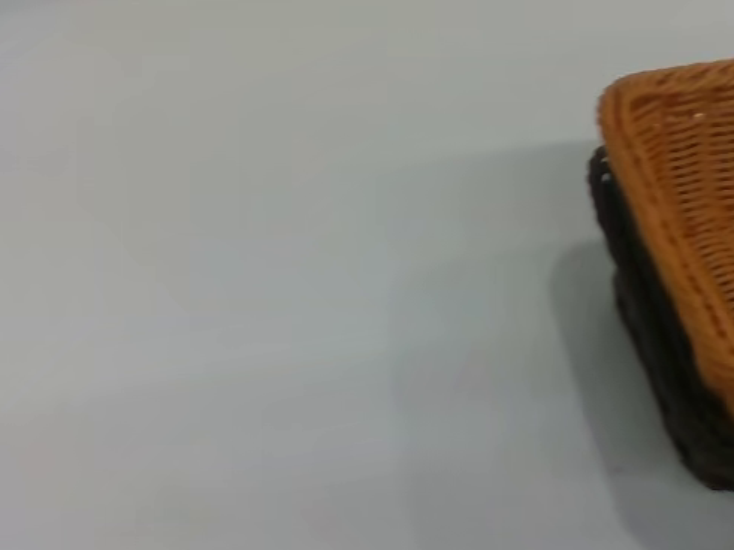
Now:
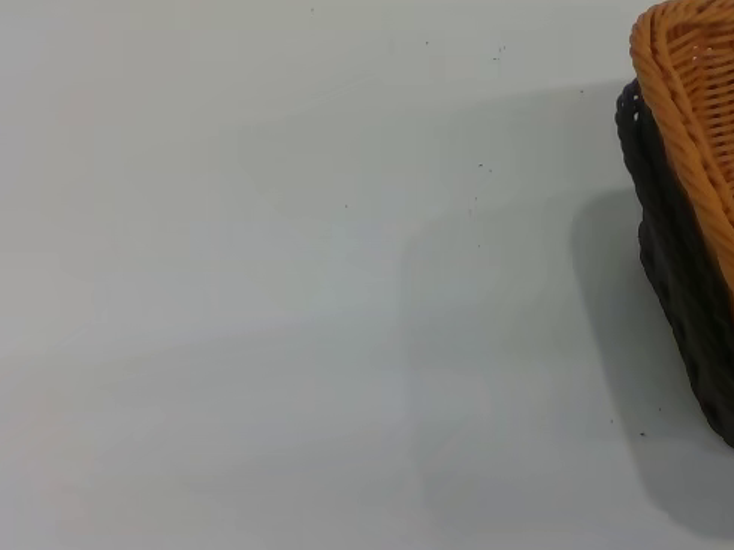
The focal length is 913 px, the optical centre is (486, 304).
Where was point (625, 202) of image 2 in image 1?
[599, 253]
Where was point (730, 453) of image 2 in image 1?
[700, 488]
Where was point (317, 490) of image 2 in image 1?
[314, 528]
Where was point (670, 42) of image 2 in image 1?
[633, 112]
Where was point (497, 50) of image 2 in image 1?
[479, 114]
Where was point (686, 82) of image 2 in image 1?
[649, 148]
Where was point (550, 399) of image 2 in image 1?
[531, 440]
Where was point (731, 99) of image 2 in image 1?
[693, 161]
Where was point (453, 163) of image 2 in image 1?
[439, 220]
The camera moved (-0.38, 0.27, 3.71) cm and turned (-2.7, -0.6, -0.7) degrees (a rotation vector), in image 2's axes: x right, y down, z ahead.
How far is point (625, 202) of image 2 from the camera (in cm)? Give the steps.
In image 1: (599, 253)
Lens distortion: small
Corrected for the turn = (599, 253) rotated by (2.7, 0.6, 0.7) degrees = (610, 211)
Parallax in x = 610 - 625 = -15 px
Pixels from centre = 610 - 486 = 124 px
Depth = (focal length × move right - pixels from centre × move ahead) / parallax = (913 × (-0.38) - 124 × 3.71) / (-15) = (-346.94 - 460.04) / (-15) = -806.98 / (-15) = 53.8 cm
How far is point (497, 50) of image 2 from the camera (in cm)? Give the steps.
In image 1: (479, 114)
Lens distortion: small
Corrected for the turn = (479, 114) rotated by (2.7, 0.6, 0.7) degrees = (491, 69)
Parallax in y = 69 - 50 = 19 px
Pixels from centre = 69 - 304 = -235 px
Depth = (focal length × move down - pixels from centre × move ahead) / parallax = (913 × 0.27 - (-235) × 3.71) / 19 = (246.51 - (-871.85)) / 19 = 1118.36 / 19 = 58.9 cm
